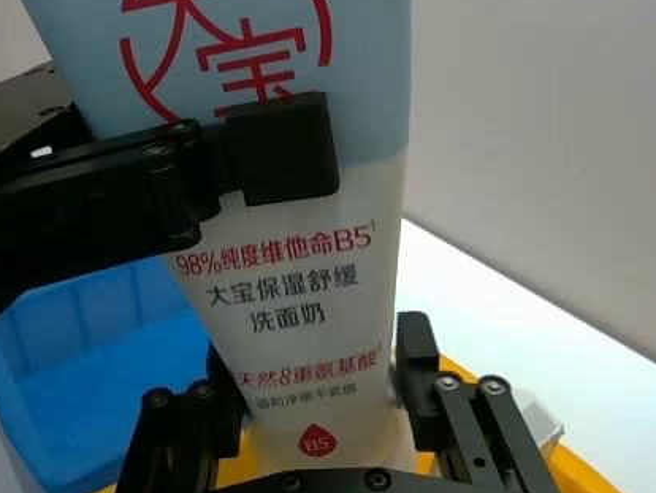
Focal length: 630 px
So how far away from us is point column 138, row 273 in this picture? I need it in inches. Roughly is fine. Number only.
=> 19
So how far away from us is point column 442, row 419 in this picture? I need it in inches. Roughly is fine. Number only.
=> 6
So how far away from us is point column 141, row 203 in this picture? I need it in inches. Roughly is fine. Number only.
=> 4
So how far away from us is point column 583, row 238 in this picture? I need it in inches. Roughly is fine. Number only.
=> 21
So how far away from us is point column 319, row 173 in this picture? I need it in inches. Roughly is fine. Number only.
=> 5
So how far away from us is point column 162, row 341 in this picture? I need it in inches. Roughly is fine. Number only.
=> 20
What's the camera depth reading for point column 355, row 168? I need it in inches. Roughly is fine. Number only.
=> 5
